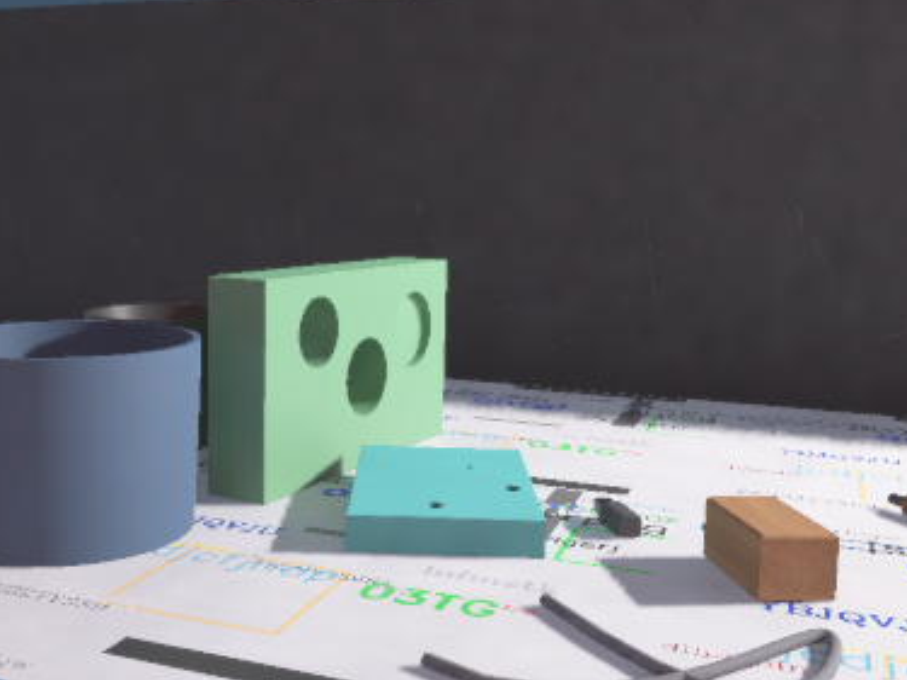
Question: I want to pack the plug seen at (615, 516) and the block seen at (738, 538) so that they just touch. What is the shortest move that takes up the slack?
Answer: 1 in

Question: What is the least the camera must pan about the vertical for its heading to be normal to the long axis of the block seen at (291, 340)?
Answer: 64 degrees

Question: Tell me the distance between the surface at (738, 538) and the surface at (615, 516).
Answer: 3 in

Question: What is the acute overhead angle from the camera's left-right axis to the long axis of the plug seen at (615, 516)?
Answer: 76 degrees

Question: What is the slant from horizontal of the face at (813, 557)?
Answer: 90 degrees

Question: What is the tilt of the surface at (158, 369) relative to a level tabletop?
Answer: 89 degrees

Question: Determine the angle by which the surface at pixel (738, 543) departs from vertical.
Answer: 0 degrees

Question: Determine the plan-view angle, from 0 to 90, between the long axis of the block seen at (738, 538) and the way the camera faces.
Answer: 10 degrees

